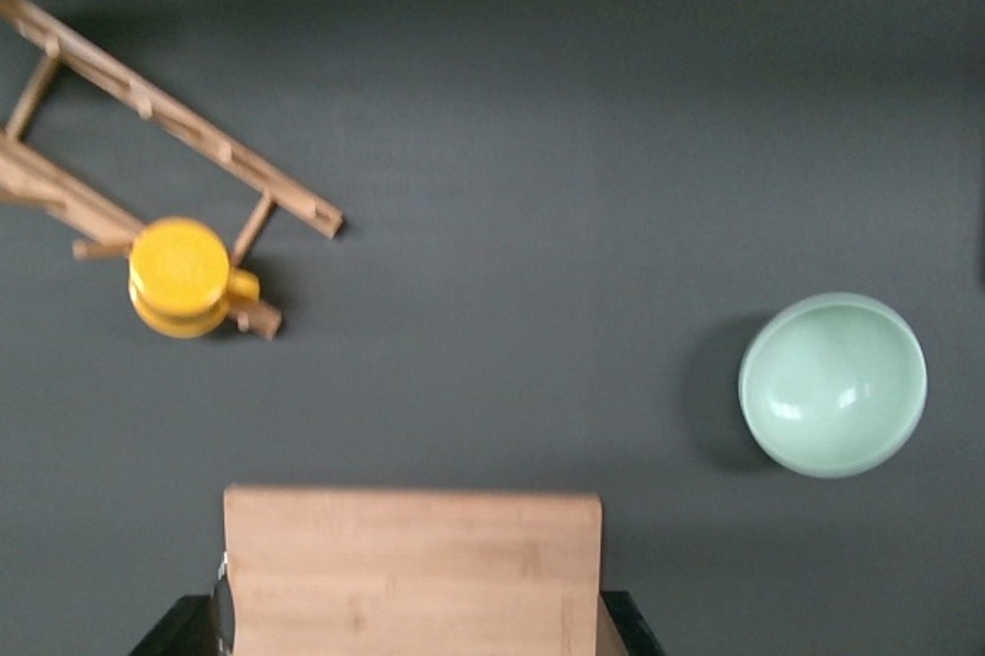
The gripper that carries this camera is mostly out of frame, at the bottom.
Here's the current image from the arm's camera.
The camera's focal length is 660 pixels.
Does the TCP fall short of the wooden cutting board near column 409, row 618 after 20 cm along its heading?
Yes
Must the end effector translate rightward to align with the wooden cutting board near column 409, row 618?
No
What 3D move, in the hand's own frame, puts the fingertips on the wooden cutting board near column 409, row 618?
2.7 cm to the left, 18.0 cm down and 40.6 cm forward
